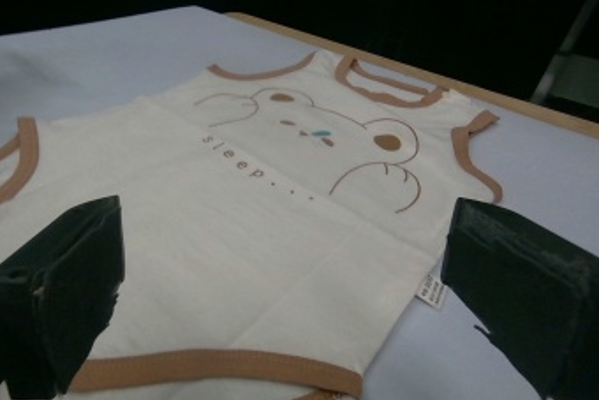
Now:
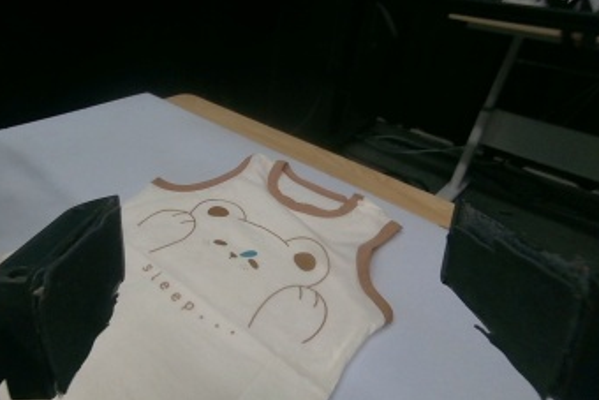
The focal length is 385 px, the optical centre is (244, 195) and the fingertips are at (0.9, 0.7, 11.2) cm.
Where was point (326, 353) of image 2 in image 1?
[426, 223]
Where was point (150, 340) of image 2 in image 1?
[216, 200]
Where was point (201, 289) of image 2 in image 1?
[271, 160]
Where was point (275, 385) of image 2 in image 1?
[369, 247]
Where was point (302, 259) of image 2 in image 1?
[384, 140]
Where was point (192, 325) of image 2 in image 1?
[264, 189]
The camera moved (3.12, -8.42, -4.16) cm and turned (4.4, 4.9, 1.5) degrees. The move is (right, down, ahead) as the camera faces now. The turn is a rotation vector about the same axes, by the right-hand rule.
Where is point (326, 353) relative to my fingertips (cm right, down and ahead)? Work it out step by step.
Match in image 1: (426, 223)
Lens distortion: small
With the camera's turn undone = (426, 223) rotated by (-4.4, -4.9, -1.5) degrees = (389, 247)
Parallax in y = 247 − 353 = -106 px
Pixels from centre = 247 − 195 = 52 px
Depth = (focal length × move down − pixels from centre × move ahead) / parallax = (385 × (-8.42) − 52 × (-4.16)) / (-106) = (-3241.7 − (-216.32)) / (-106) = -3025.38 / (-106) = 28.5 cm
Right of the camera ≈ 6.1 cm
Down from the camera ≈ 11.9 cm
From the fingertips = (right, down, depth) − fingertips = (6.1, 11.9, 28.5) − (0.9, 0.7, 11.2) = (5.2, 11.2, 17.3) cm
If I closed now, would that point be between the fingertips? no
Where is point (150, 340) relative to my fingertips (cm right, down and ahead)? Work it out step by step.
Match in image 1: (216, 200)
Lens distortion: small
With the camera's turn undone = (216, 200) rotated by (-4.4, -4.9, -1.5) degrees = (183, 231)
Parallax in y = 231 − 340 = -109 px
Pixels from centre = 231 − 195 = 36 px
Depth = (focal length × move down − pixels from centre × move ahead) / parallax = (385 × (-8.42) − 36 × (-4.16)) / (-109) = (-3241.7 − (-149.76)) / (-109) = -3091.94 / (-109) = 28.4 cm
Right of the camera = (x − centre x) × depth / focal length = (150 − 244) × 28.4 / 385 = -6.9 cm
Down from the camera = (y − centre y) × depth / focal length = (340 − 195) × 28.4 / 385 = 10.7 cm
From the fingertips = (right, down, depth) − fingertips = (-6.9, 10.7, 28.4) − (0.9, 0.7, 11.2) = (-7.8, 10.0, 17.2) cm
If I closed now, would that point be between the fingertips? no
